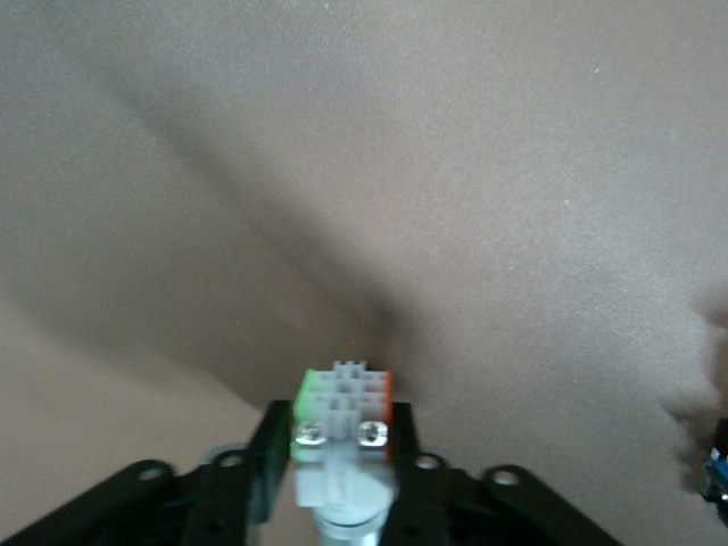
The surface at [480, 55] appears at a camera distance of 13.0cm.
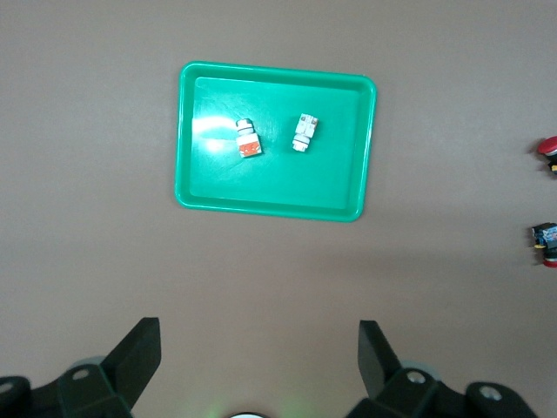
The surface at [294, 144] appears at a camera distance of 57.8cm.
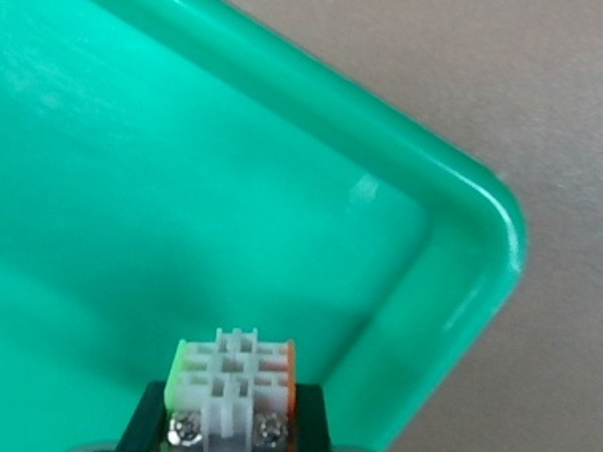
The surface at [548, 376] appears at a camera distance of 22.6cm.
